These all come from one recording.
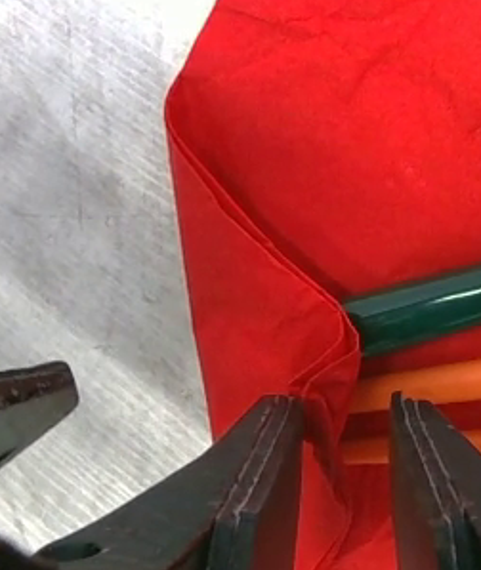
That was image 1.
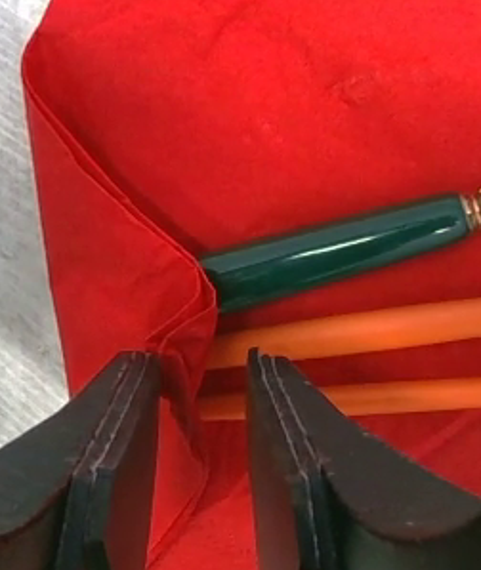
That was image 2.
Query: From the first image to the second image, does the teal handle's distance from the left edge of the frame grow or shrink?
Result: Shrink.
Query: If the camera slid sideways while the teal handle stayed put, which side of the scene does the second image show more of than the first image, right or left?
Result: Right.
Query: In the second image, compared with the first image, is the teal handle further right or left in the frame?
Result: Left.
